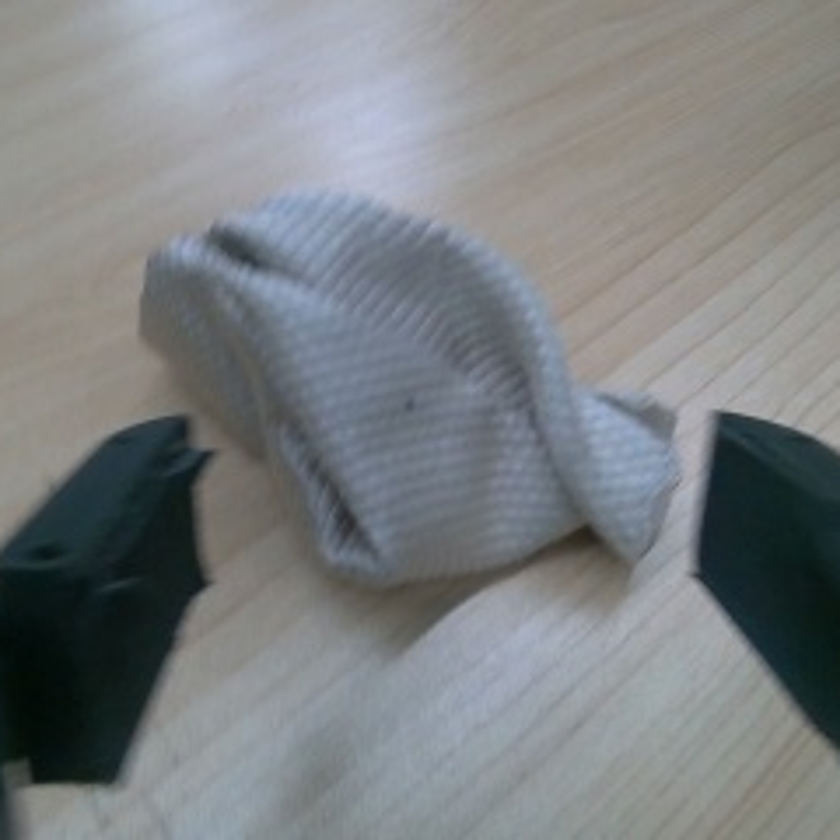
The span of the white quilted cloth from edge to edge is 0.065 m.
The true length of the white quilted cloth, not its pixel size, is 0.095 m.
